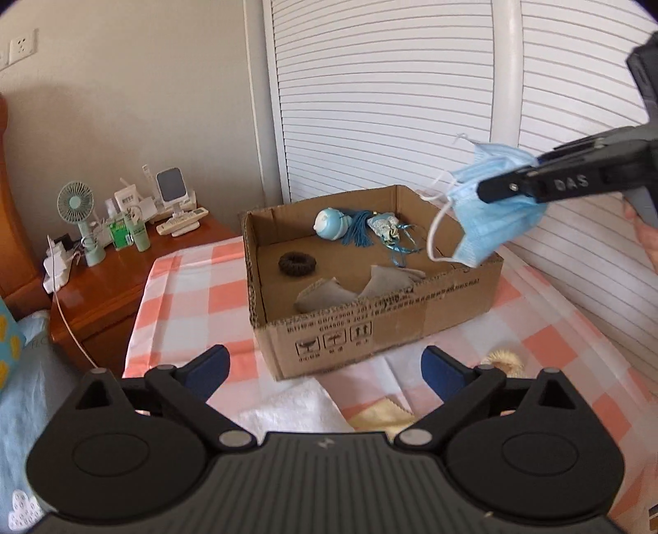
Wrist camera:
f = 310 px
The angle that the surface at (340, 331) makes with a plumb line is 0 degrees.
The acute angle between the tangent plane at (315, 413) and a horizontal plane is 7 degrees.
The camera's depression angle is 34 degrees.
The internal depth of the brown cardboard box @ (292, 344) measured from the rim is 6 cm.
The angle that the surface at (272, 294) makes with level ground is 3 degrees.
